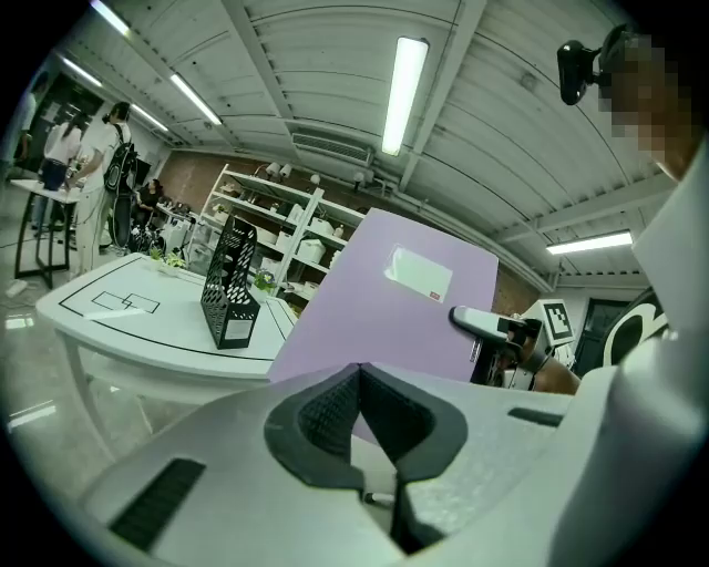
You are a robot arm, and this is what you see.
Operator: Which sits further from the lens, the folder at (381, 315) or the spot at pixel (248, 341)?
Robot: the spot at pixel (248, 341)
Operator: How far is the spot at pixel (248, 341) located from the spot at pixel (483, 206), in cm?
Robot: 327 centimeters
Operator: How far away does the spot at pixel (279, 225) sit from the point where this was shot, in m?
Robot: 2.89 meters
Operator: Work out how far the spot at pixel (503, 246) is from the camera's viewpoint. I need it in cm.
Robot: 277 centimeters
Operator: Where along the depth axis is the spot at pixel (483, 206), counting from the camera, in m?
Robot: 2.19 meters
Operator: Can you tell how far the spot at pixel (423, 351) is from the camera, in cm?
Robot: 19 centimeters
